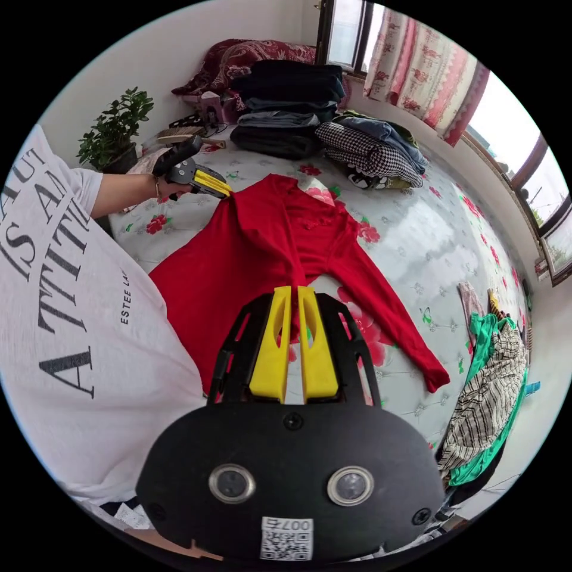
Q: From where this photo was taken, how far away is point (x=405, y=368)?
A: Close to 13.8 inches.
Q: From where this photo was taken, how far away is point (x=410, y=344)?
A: Close to 14.0 inches.
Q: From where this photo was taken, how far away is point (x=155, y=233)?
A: Close to 17.5 inches.
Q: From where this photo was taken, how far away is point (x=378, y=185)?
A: Close to 20.9 inches.
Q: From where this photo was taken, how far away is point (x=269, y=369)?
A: Close to 2.6 inches.
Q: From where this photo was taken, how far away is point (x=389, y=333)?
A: Close to 14.6 inches.
